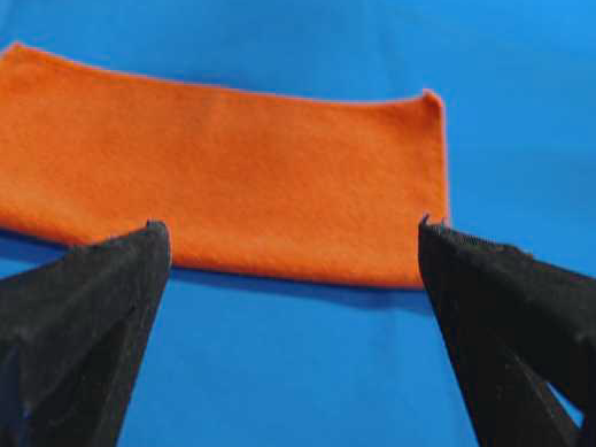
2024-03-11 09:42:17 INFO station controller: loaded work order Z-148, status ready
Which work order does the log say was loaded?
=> Work order Z-148
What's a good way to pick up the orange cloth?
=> Pinch an edge or corner and lift gently.
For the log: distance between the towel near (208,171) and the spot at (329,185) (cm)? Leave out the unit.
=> 7.2
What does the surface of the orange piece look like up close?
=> It looks soft and slightly fuzzy, like plain fabric with no printed pattern.
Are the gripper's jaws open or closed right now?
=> The gripper is open, with a wide gap between its two dark fingers.
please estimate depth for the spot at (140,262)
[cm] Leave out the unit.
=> 13.8
